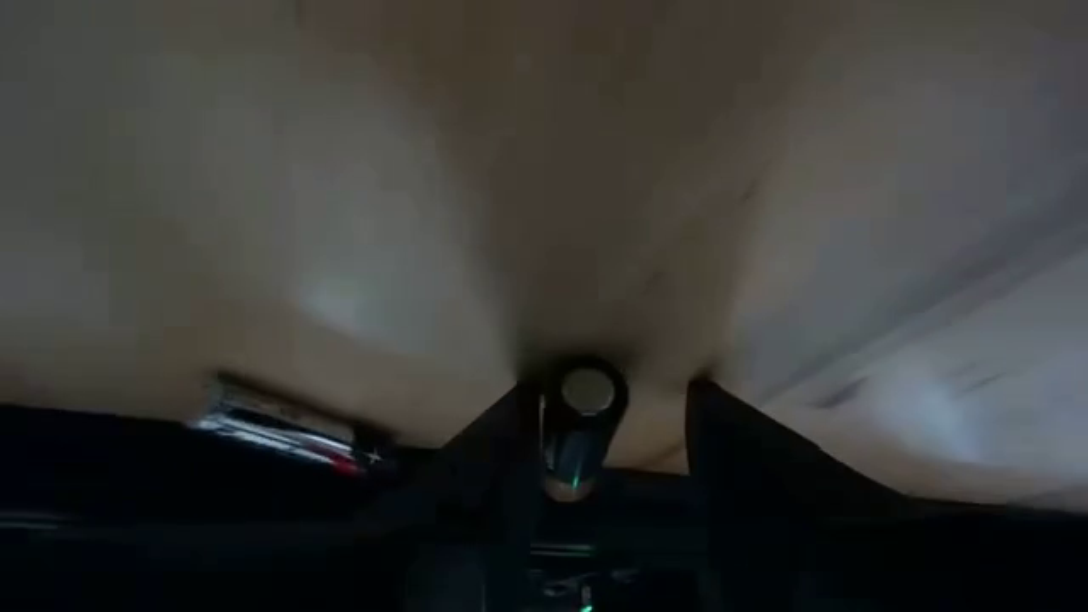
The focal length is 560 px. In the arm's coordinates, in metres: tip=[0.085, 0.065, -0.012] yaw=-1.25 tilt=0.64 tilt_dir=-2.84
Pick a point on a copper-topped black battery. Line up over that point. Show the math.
Copper-topped black battery: pixel (583, 383)
Going straight down, the gripper lands at: (602, 403)
Offset right in the picture ~ -0.004 m
Offset up in the picture ~ 0.016 m
Picture right, in the arm's axes = (cos(yaw), sin(yaw)) = (cos(-1.25), sin(-1.25)) = (0.315, -0.949)
Picture up, in the arm's axes = (-sin(yaw), cos(yaw)) = (0.949, 0.315)
Move = offset right * picture right + offset up * picture up = -0.004 * (0.315, -0.949) + 0.016 * (0.949, 0.315) = (0.014, 0.009) m
New position = tip + move = (0.085, 0.065) + (0.014, 0.009) = (0.099, 0.074) m
Length of the move = sqrt(0.014**2 + 0.009**2) = 0.017 m
Lined up before moving (within 0.02 m)? 0.017 < 0.02, so yes
